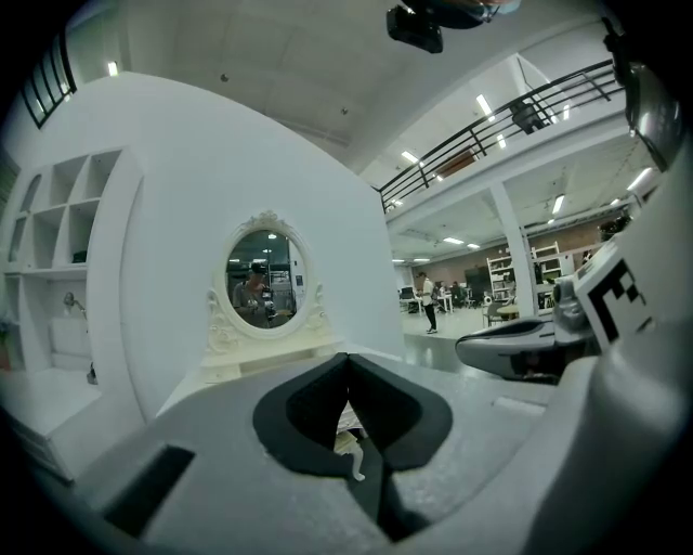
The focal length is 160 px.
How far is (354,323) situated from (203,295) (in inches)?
33.79

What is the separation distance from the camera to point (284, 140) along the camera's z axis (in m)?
0.962

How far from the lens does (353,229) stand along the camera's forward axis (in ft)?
3.853

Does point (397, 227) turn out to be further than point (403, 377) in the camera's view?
Yes

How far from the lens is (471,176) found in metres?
2.013

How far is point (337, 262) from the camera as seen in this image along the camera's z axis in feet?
3.423

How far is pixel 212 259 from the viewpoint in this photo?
2.100 feet

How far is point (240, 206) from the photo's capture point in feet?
2.448

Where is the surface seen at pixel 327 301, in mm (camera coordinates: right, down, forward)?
(-120, 162, 957)

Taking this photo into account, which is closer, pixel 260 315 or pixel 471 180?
pixel 260 315

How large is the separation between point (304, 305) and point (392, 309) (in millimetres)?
720

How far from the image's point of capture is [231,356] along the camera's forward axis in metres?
0.610

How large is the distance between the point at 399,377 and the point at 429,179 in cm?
380.1

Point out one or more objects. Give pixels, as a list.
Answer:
- mirror [265,279]

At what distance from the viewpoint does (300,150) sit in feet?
3.370

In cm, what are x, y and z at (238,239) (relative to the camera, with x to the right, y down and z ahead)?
(-54.8, -18.0, 72.4)

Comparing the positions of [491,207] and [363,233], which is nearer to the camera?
[363,233]

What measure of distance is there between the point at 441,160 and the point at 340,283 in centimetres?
351.4
